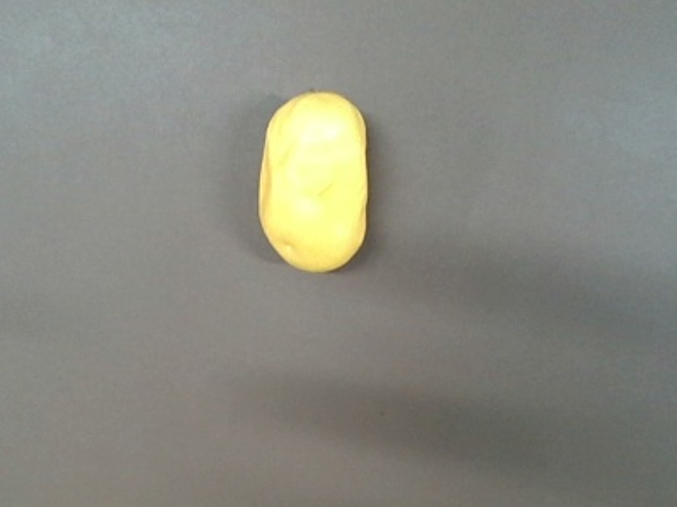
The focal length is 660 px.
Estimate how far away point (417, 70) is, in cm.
35.1
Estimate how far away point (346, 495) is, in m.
0.41
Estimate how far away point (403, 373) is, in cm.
39.3
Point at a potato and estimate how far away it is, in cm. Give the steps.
Pixel: (313, 186)
Endpoints: (312, 92), (312, 271)
Size in pixels = 271 − 92 = 179 px
True size ≈ 8.6 cm
Distance from the camera = focal length × true size / size in pixels = 660 × 8.6 / 179 = 31.7 cm
